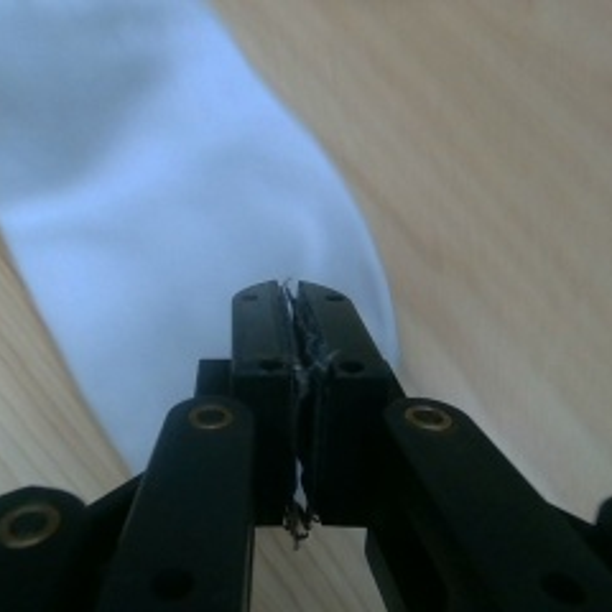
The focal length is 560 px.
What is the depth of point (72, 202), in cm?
14.1
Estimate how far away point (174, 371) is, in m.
0.118
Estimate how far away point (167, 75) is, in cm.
15.3
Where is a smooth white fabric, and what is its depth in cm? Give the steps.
Location: (167, 192)
Endpoints: (9, 243), (295, 122)
Size in pixels = sqrt((295 - 9)**2 + (243 - 122)**2) = 311 px
True size ~ 8.4 cm
Depth = focal length * true size / size in pixels = 560 * 8.4 / 311 = 15.1 cm
